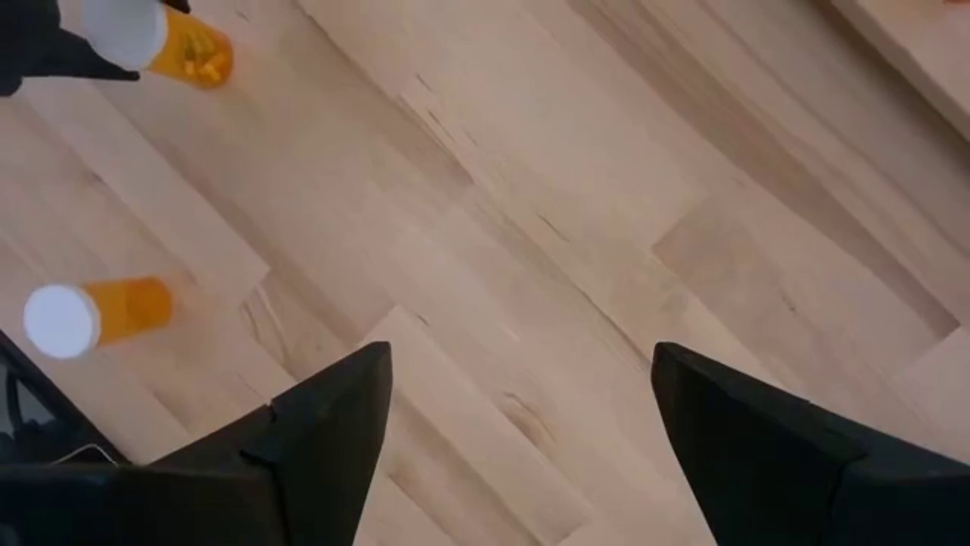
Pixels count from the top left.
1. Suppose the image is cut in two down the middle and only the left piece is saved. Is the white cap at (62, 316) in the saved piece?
yes
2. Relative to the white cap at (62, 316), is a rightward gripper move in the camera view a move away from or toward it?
away from
